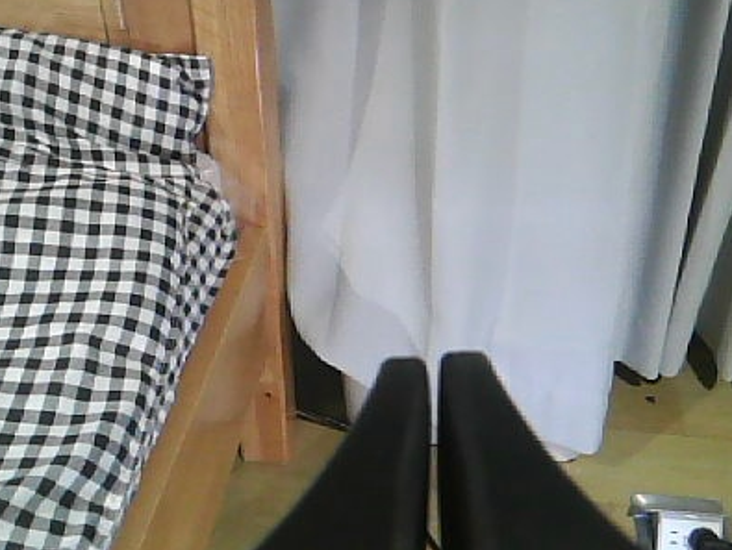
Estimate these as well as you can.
[INFO] the surface at x=245, y=376 camera range (centimetres): 102.4
[INFO] the surface at x=278, y=139 camera range (centimetres): 101.2
[INFO] the surface at x=729, y=230 camera range (centimetres): 125.5
[INFO] the surface at x=328, y=219 camera range (centimetres): 108.5
[INFO] the surface at x=410, y=328 camera range (centimetres): 111.9
[INFO] the surface at x=84, y=102 camera range (centimetres): 89.3
[INFO] the surface at x=412, y=276 z distance from camera (centimetres): 108.8
[INFO] Euclidean the surface at x=729, y=230–the surface at x=84, y=102 (centimetres): 86.1
